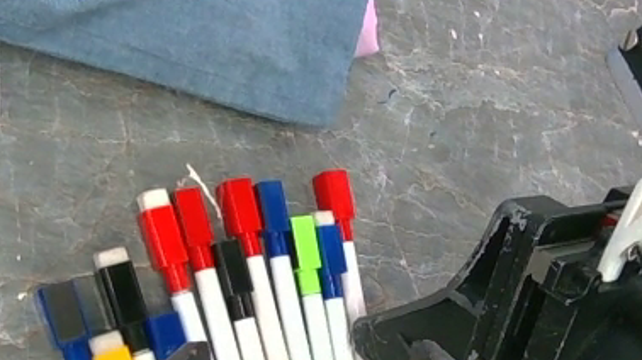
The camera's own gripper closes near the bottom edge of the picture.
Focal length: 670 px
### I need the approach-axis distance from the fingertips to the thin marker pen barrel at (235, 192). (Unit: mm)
125mm.

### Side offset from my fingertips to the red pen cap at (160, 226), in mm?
59mm left.

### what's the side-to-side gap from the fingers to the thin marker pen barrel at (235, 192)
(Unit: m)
0.032m left.

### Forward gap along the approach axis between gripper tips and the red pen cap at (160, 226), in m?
0.100m.

